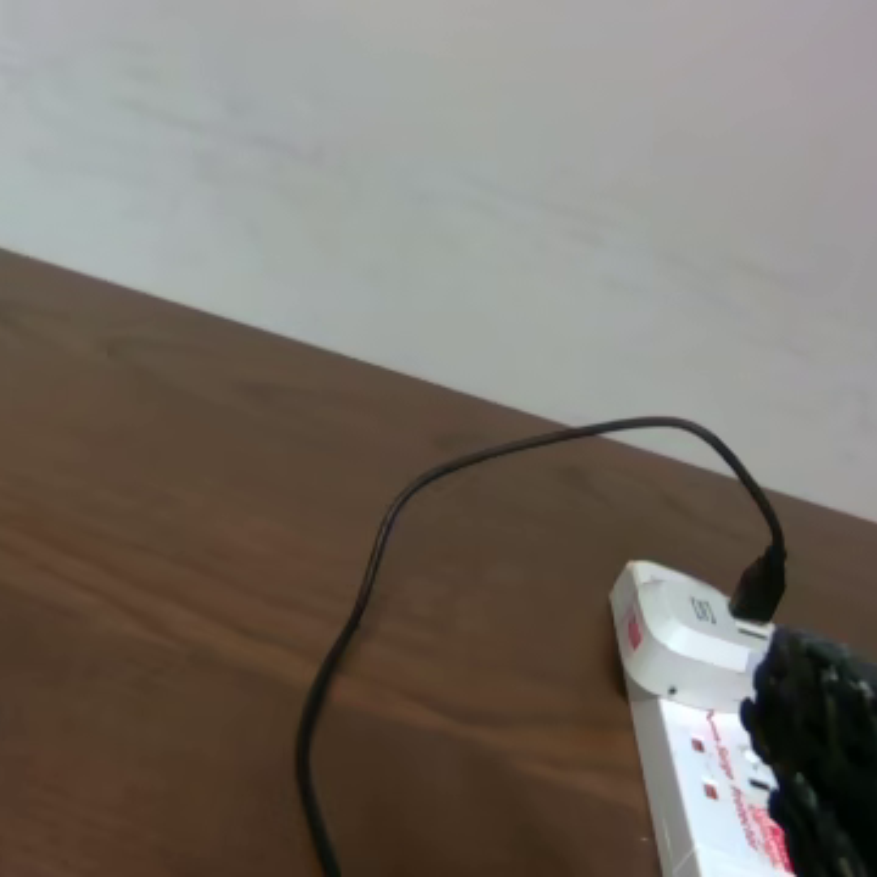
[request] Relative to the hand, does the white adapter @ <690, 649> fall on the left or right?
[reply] right
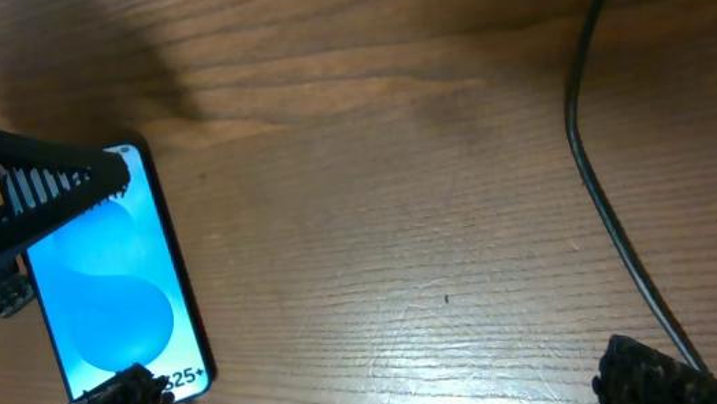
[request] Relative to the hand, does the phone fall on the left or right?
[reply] left
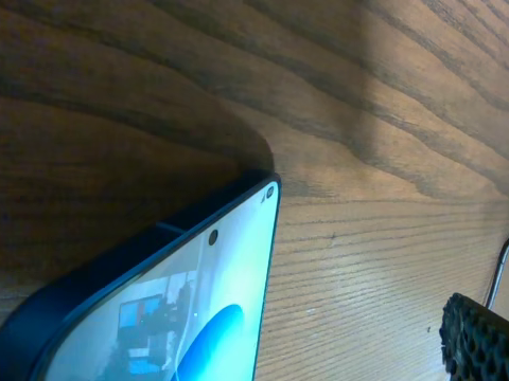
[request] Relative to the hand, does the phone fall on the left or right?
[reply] left
